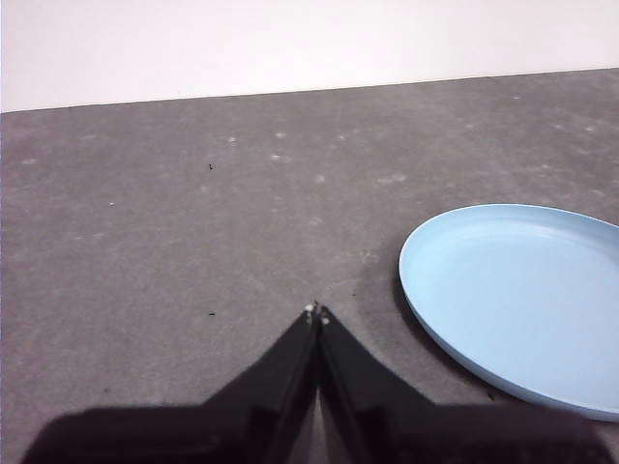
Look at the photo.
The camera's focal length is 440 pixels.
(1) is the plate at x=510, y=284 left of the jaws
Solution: No
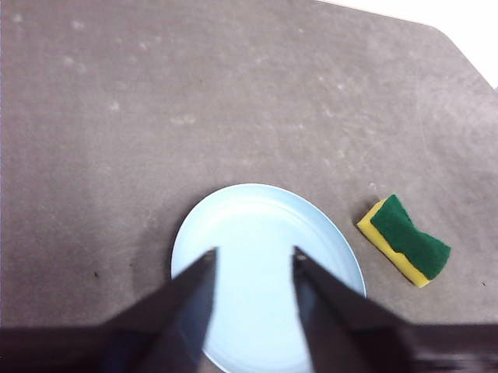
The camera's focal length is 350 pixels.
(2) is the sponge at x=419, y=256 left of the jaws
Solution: No
